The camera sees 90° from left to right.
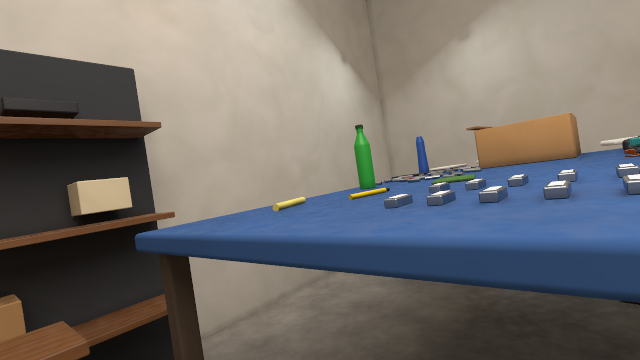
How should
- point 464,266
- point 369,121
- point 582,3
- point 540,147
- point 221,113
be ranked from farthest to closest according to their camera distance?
point 369,121 → point 582,3 → point 221,113 → point 540,147 → point 464,266

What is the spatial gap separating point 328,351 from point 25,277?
4.207 feet

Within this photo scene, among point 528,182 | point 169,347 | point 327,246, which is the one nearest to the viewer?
point 327,246

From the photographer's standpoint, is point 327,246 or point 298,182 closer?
point 327,246

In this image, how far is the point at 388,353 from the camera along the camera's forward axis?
145.2 centimetres

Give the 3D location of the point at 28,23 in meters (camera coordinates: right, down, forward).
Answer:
(-1.300, -0.698, 1.438)

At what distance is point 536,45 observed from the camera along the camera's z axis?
108.22 inches

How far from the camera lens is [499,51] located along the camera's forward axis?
115.35 inches

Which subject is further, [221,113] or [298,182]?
[298,182]

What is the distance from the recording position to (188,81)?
1983 mm

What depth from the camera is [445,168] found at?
2077 mm

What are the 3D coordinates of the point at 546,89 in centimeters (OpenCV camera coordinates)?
(192.1, -76.8, 273.5)

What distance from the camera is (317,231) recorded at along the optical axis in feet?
1.549

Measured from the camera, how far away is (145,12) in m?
1.832

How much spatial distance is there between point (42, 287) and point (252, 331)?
3.403ft

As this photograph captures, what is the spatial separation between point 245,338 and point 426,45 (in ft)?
10.336

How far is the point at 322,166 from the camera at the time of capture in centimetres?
285.3

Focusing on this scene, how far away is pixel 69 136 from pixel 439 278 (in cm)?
156.6

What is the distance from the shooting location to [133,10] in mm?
1783

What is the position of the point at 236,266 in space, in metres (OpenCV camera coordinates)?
(-0.543, 0.563, 2.097)

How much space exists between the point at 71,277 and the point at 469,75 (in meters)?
3.355

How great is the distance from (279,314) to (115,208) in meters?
1.203

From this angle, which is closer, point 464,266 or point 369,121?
point 464,266
